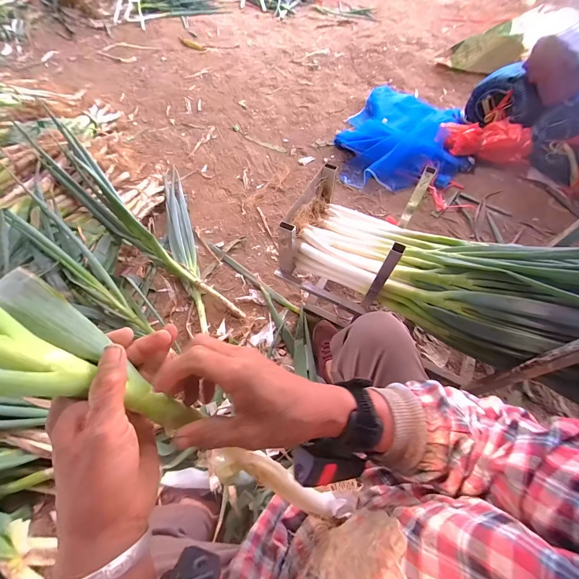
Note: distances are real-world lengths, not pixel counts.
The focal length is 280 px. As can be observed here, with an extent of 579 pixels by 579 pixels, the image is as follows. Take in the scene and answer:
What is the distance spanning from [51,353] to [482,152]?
141.6 centimetres

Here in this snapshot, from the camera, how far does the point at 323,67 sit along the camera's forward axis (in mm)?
1617

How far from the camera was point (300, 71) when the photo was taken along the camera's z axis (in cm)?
160.7

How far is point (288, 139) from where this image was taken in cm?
133.6

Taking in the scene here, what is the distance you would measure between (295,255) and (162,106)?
53.69 inches

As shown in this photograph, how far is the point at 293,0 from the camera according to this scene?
1.963 metres

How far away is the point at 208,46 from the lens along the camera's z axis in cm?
177.3

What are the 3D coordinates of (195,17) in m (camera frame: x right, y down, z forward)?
(-0.680, -1.968, 1.942)

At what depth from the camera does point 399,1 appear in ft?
6.043

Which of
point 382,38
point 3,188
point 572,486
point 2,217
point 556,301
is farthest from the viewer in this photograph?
point 382,38

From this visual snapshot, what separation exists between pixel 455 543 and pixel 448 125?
1.334m

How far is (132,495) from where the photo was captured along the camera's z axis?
189 millimetres

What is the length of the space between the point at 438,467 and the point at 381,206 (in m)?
1.036

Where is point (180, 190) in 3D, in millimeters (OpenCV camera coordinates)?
(-455, -417, 1153)

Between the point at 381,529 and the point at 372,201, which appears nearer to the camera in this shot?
the point at 381,529

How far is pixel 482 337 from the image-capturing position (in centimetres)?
60.1

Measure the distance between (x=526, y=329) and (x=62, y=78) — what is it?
2378 millimetres

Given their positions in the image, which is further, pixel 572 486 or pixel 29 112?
pixel 29 112

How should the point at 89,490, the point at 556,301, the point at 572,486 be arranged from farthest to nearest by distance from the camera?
the point at 556,301, the point at 572,486, the point at 89,490

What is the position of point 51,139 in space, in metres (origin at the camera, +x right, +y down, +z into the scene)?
(-0.845, -0.537, 0.975)

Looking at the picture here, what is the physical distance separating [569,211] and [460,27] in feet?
4.795

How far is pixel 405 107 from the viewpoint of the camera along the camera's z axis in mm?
1297

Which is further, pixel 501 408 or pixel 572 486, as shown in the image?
pixel 501 408
